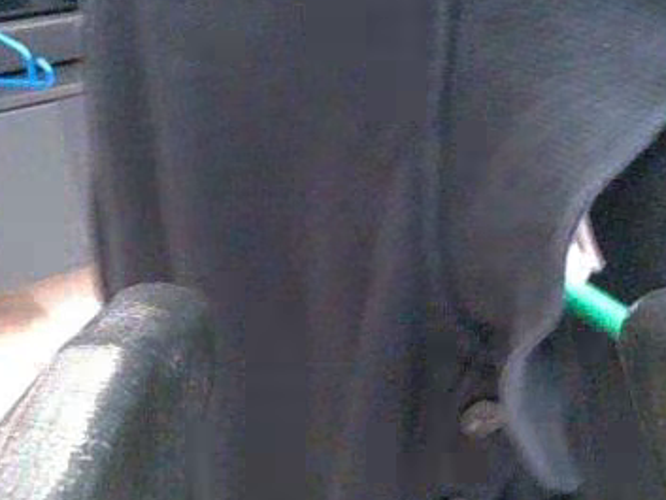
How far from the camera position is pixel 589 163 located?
0.131 m

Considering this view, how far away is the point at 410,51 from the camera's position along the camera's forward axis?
159 millimetres

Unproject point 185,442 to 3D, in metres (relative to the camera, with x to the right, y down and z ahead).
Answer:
(-0.016, 0.021, 0.082)

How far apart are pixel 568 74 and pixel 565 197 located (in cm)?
2.2

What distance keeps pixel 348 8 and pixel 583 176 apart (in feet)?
0.216

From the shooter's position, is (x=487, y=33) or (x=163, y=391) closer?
(x=163, y=391)

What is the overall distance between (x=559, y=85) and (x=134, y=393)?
3.84 inches

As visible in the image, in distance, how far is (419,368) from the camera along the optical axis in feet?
0.591

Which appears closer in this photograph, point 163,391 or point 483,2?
point 163,391

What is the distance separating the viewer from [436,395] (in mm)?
180

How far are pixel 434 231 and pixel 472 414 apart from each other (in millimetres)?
43

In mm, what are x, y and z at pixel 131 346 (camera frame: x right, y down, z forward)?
(-20, 10, 77)

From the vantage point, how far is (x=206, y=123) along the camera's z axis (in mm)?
217

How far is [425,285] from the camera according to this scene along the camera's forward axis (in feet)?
0.567

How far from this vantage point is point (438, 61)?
0.504 feet

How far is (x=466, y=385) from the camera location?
6.78 inches

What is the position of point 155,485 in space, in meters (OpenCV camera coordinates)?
(-0.017, 0.023, 0.073)

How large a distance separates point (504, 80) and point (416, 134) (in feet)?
0.102

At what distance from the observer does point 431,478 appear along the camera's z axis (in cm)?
18.7
